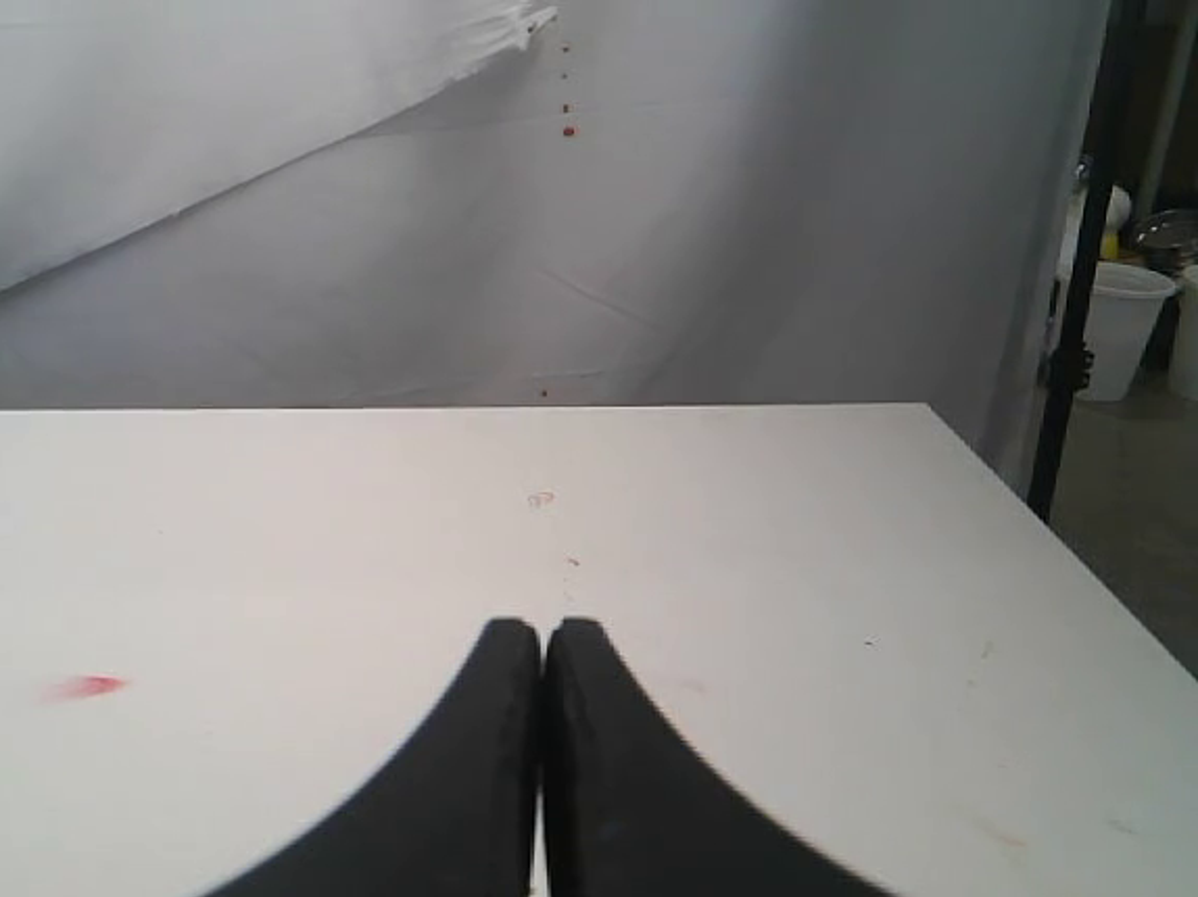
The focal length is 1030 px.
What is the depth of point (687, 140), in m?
0.923
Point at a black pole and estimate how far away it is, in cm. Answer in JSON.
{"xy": [1069, 359], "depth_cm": 95.9}
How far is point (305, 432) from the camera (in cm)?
66.6
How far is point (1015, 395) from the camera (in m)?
1.051
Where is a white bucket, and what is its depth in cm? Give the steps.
Pixel: (1130, 293)
Edge pixels: (1114, 398), (1137, 267)
Apparent size = √((1137 - 1114)² + (398 - 267)²) = 133 px
Real size ≈ 36.3 cm
Distance = focal length × real size / apparent size = 1030 × 36.3 / 133 = 281.1 cm
